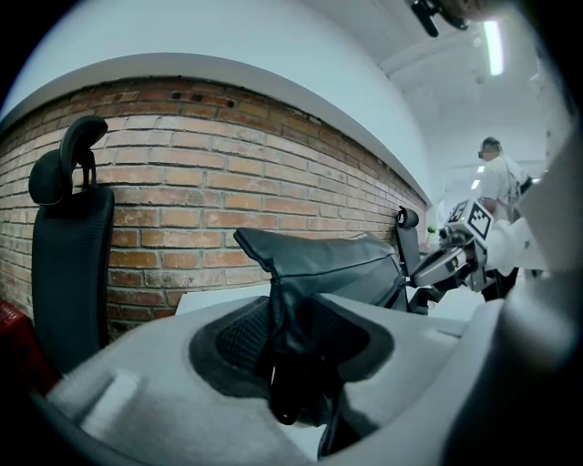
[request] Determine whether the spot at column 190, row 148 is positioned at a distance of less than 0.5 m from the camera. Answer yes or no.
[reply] yes
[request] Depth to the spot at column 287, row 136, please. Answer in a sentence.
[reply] The estimated depth of the spot at column 287, row 136 from the camera is 470 mm.
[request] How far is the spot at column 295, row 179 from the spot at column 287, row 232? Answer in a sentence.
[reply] distance from the spot at column 295, row 179 to the spot at column 287, row 232 is roughly 202 mm
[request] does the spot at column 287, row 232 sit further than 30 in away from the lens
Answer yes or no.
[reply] no
